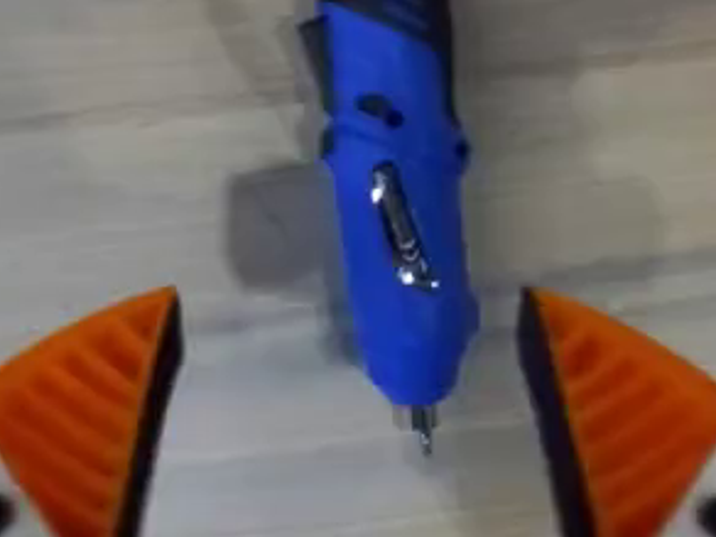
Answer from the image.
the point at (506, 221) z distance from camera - 369 mm.
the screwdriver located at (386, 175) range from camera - 320 mm.
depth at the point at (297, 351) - 377 mm.
